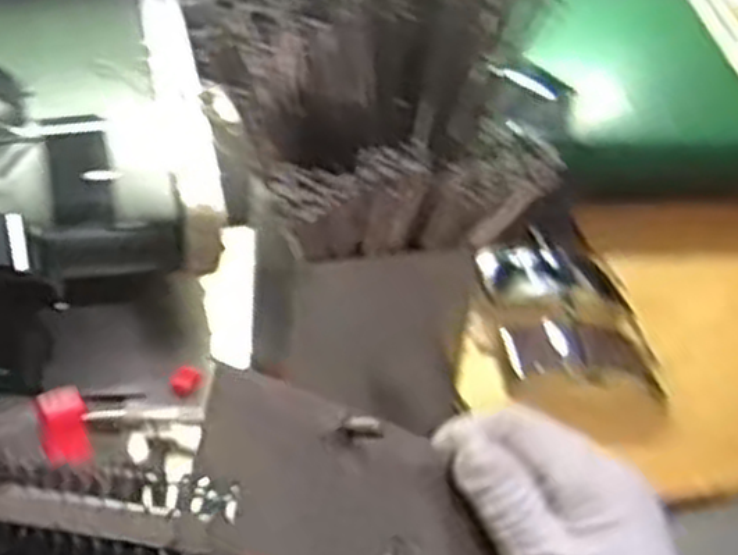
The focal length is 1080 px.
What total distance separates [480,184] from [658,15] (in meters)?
0.716

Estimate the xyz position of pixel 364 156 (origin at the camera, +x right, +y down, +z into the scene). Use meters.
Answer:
(-0.004, -0.089, 0.793)

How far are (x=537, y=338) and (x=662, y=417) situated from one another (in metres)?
0.158

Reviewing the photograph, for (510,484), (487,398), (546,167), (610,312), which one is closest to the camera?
(510,484)

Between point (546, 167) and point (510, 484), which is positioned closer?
point (510, 484)

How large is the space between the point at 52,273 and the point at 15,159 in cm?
12.9

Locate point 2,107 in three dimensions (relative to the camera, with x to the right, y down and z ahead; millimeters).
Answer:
(-382, -177, 1074)

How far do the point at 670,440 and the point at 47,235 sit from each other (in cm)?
58.8

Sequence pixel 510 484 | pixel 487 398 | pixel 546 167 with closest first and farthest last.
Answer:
pixel 510 484, pixel 546 167, pixel 487 398

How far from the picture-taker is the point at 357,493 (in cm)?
37.9

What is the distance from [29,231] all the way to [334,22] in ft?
1.441

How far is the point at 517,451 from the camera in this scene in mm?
415

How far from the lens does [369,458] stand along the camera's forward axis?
0.380m

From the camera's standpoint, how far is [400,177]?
77.9 cm

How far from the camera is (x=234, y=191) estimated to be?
1.059m

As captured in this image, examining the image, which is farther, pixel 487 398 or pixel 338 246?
pixel 487 398

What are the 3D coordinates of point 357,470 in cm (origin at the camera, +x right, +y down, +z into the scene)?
(-0.5, 6.5, 37.7)

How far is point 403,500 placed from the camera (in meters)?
0.394

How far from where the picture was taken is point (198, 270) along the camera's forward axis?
3.389 feet

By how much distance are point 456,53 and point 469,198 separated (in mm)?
106

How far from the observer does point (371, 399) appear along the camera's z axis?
3.339 ft

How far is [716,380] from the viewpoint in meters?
1.132

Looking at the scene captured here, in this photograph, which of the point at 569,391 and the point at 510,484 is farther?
the point at 569,391
